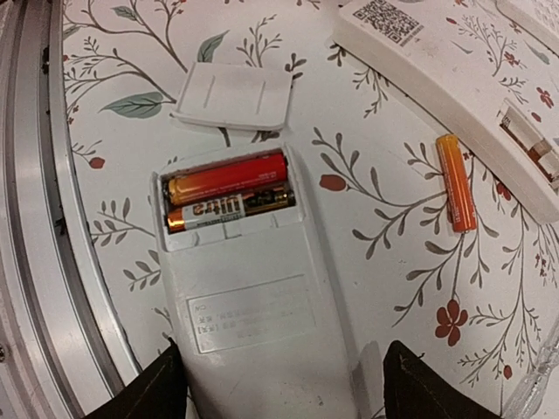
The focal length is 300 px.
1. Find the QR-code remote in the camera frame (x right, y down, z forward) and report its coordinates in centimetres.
(6.5, -6.5, 11.0)
